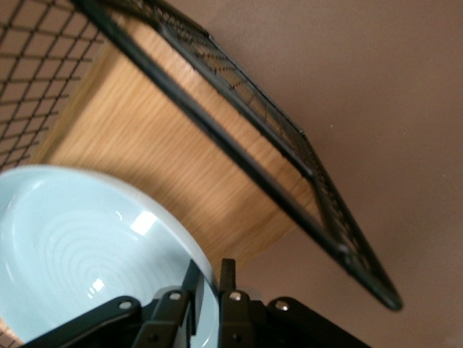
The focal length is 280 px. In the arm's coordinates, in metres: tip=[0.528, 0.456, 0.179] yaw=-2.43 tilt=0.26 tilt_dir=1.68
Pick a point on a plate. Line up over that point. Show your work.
Plate: pixel (80, 247)
Where the gripper would land: (214, 277)
Error right in the picture ≈ -0.091 m
Error up in the picture ≈ 0.007 m
Picture right, in the arm's axes = (cos(yaw), sin(yaw)) = (cos(-2.43), sin(-2.43)) = (-0.757, -0.653)
Picture up, in the arm's axes = (-sin(yaw), cos(yaw)) = (0.653, -0.757)
Move = error right * picture right + error up * picture up = -0.091 * (-0.757, -0.653) + 0.007 * (0.653, -0.757) = (0.073, 0.054) m
New position = tip + move = (0.528, 0.456) + (0.073, 0.054) = (0.601, 0.510) m
Distance to move = sqrt(0.073^2 + 0.054^2) = 0.091 m
Lined up before moving (within 0.02 m)? 0.091 >= 0.02, so no
